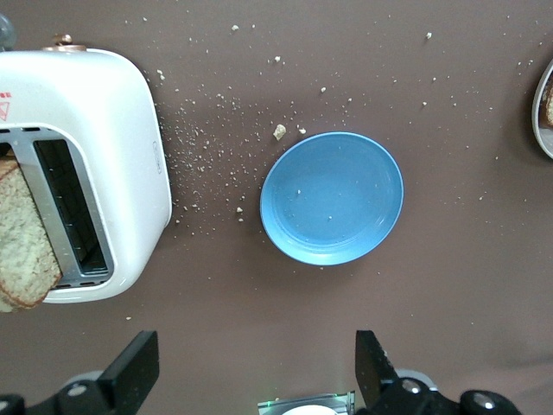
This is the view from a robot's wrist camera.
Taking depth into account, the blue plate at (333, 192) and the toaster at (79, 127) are 31.5 cm apart.
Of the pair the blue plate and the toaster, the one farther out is the blue plate.
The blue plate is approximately 19.4 cm in width.
